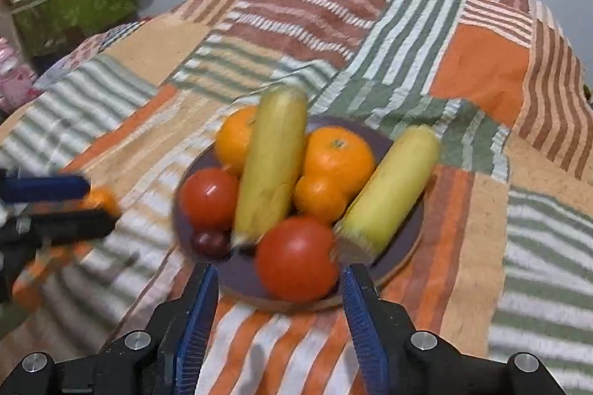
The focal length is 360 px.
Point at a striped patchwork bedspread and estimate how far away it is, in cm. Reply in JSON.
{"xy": [531, 256], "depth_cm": 20.7}
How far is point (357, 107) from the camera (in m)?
0.372
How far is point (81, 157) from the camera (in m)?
0.336
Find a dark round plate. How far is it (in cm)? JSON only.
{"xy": [241, 282], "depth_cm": 22.3}
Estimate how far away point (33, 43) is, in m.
1.241
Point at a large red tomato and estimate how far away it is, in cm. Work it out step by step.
Pixel: (295, 256)
Edge pixels: (290, 218), (301, 302)
Size in pixels = sqrt((301 - 290)^2 + (302 - 218)^2) = 85 px
Physical size ≈ 4.8 cm
Depth = focal length * physical size / size in pixels = 360 * 4.8 / 85 = 20.3 cm
